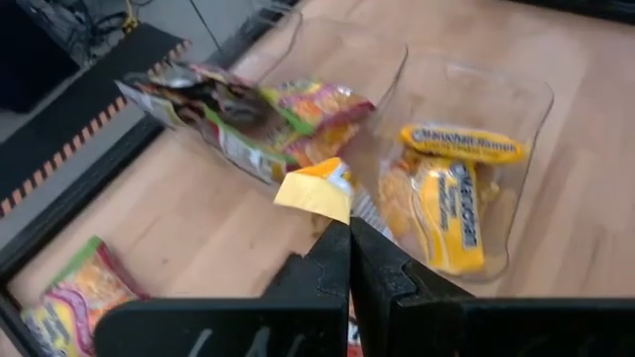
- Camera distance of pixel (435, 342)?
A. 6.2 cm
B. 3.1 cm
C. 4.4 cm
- C.
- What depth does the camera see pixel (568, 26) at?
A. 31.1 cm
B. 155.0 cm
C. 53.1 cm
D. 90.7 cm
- C.
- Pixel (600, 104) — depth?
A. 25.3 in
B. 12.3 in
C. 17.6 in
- C.
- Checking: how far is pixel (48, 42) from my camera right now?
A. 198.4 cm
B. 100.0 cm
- A.
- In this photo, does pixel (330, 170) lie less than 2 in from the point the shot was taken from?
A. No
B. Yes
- A.
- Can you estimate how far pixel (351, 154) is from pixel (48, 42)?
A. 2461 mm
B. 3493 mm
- A.
